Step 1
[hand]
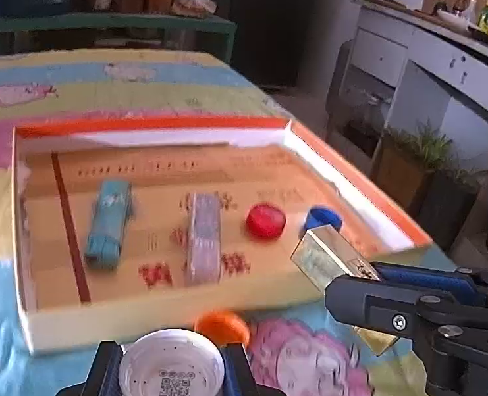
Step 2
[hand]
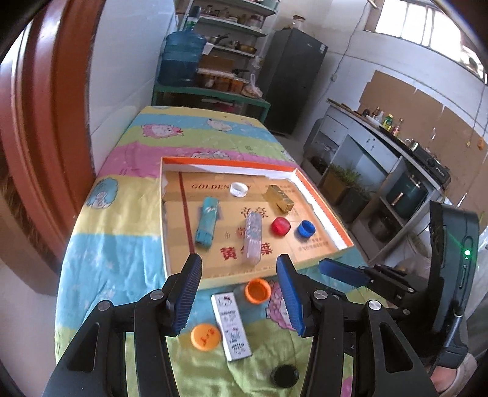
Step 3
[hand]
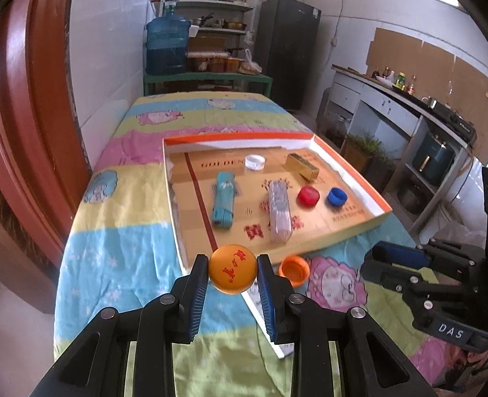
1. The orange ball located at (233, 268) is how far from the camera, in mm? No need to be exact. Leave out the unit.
110
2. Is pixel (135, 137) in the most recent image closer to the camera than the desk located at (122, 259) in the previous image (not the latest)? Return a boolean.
False
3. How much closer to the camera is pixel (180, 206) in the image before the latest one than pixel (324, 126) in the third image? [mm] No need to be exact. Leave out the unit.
1380
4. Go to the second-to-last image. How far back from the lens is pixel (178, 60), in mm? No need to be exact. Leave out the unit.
855
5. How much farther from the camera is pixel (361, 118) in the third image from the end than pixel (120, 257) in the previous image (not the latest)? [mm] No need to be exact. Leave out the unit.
1586
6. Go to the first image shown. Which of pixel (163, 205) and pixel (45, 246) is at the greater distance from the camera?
pixel (163, 205)
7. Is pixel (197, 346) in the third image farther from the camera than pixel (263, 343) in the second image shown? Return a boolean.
False
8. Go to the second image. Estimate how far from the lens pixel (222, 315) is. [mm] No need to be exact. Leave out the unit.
173
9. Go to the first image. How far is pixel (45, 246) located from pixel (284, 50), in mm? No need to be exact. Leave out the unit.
2480
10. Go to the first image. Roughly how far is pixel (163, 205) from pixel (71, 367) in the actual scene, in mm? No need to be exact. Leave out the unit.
155
